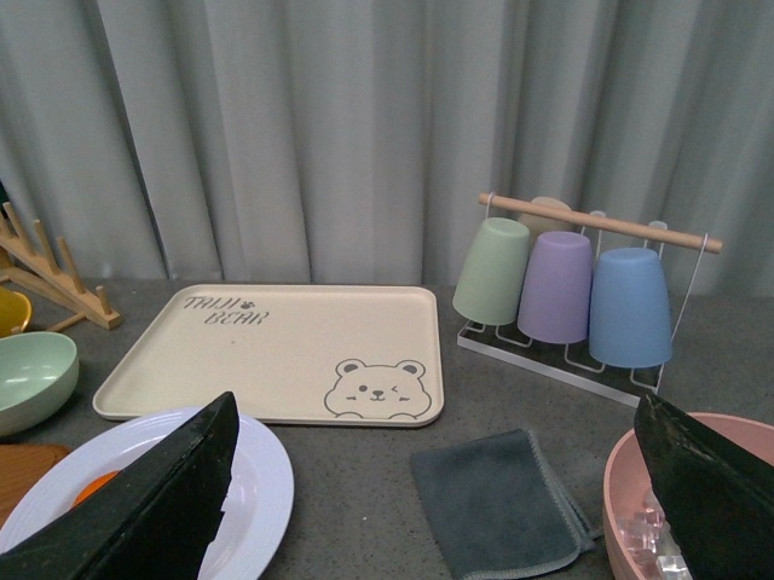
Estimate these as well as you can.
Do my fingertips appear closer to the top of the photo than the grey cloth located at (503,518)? Yes.
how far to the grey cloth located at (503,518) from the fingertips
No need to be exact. 34 centimetres.
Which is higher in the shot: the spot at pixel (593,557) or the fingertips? The fingertips.
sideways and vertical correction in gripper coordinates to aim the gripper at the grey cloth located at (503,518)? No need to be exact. Right 9 centimetres, down 29 centimetres.
